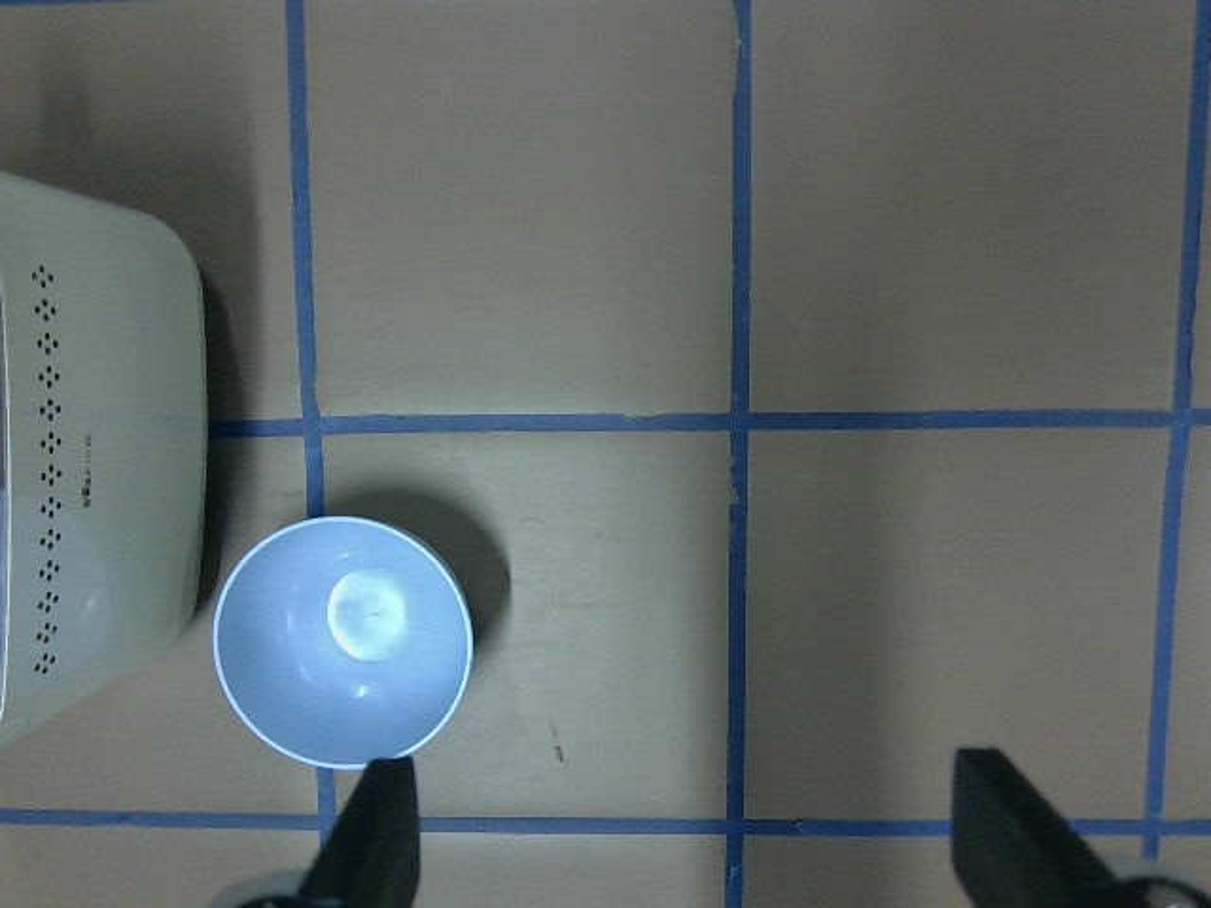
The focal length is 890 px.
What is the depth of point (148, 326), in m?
0.431
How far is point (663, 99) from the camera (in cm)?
46.2
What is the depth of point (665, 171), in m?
0.468
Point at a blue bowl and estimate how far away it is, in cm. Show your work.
Position in the image: (343, 623)
Edges: (214, 642), (472, 642)
Size in the image = 472 - 214 = 258 px
Actual size ~ 13.7 cm
Depth = focal length * actual size / size in the image = 890 * 13.7 / 258 = 47.3 cm
